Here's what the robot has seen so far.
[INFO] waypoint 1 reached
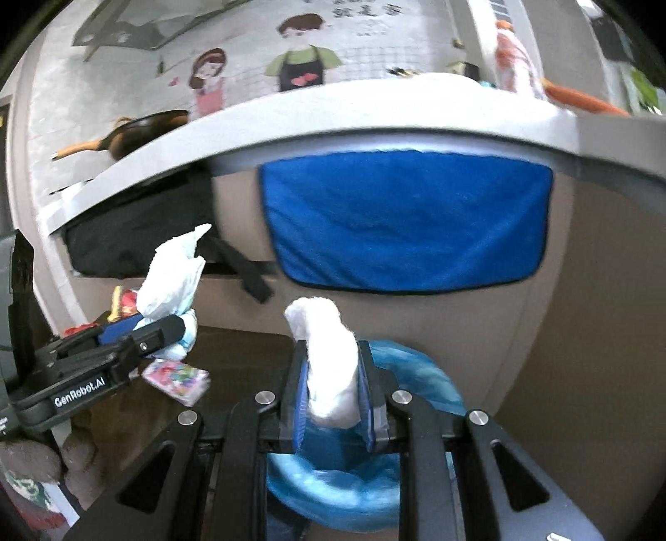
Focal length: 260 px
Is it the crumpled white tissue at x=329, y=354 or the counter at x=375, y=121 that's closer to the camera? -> It looks like the crumpled white tissue is nearer.
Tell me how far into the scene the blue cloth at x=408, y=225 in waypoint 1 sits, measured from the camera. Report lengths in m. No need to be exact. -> I'd estimate 0.27 m.
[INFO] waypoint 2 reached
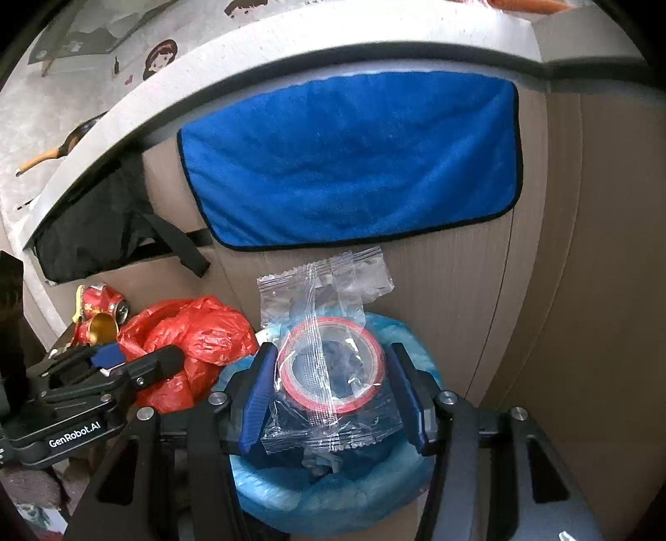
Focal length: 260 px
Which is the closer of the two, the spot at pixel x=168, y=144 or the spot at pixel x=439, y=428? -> The spot at pixel x=439, y=428, it seems.
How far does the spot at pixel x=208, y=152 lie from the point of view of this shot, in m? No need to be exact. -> Somewhere near 0.22 m.
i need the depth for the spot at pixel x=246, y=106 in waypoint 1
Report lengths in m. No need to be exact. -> Around 0.23 m.
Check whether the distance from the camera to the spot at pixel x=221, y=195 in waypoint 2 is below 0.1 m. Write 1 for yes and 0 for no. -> 0
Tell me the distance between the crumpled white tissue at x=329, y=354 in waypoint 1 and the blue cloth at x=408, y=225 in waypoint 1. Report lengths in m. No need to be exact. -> It comes to 0.21 m.
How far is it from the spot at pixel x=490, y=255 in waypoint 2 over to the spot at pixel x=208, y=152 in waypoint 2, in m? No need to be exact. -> Best guess: 0.34 m.
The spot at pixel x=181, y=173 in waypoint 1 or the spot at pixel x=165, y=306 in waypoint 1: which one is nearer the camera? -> It's the spot at pixel x=165, y=306 in waypoint 1.
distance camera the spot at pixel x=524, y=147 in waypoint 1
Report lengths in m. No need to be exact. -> Estimated at 0.21 m.
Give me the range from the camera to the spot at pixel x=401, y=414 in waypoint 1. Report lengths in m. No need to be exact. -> 0.07 m.
